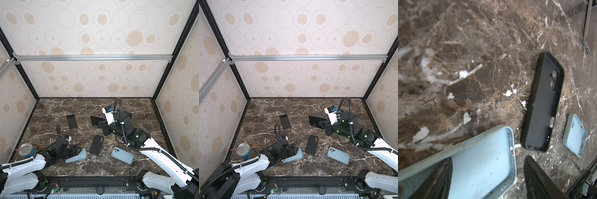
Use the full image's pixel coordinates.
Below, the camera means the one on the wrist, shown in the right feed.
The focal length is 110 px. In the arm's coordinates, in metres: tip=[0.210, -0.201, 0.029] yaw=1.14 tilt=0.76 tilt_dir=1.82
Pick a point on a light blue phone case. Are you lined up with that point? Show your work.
Light blue phone case: at (481, 155)
Going straight down, the gripper lands at: (473, 153)
Gap right in the image ≈ 0.010 m
Gap up in the image ≈ -0.005 m
Image right, in the arm's axes = (cos(yaw), sin(yaw)) = (cos(1.14), sin(1.14)) = (0.418, 0.909)
Image up, in the arm's axes = (-sin(yaw), cos(yaw)) = (-0.909, 0.418)
Move = gap right * image right + gap up * image up = 0.010 * (0.418, 0.909) + (-0.005) * (-0.909, 0.418) = (0.009, 0.007) m
Target = tip + move = (0.210, -0.201) + (0.009, 0.007) = (0.219, -0.194) m
Distance to move = sqrt(0.009^2 + 0.007^2) = 0.011 m
Lined up (within 0.02 m)? 0.011 < 0.02, so yes
